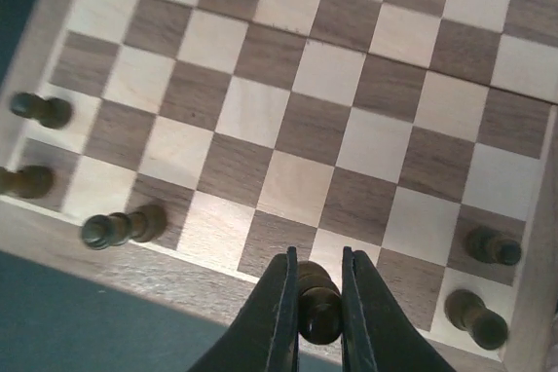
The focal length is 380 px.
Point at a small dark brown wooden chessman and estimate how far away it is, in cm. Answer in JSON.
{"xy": [102, 232], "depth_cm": 13.6}
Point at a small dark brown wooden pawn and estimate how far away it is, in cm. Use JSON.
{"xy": [488, 246], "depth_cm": 15.5}
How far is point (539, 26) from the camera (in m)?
0.187
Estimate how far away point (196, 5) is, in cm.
19.6
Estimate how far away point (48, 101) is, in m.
0.179
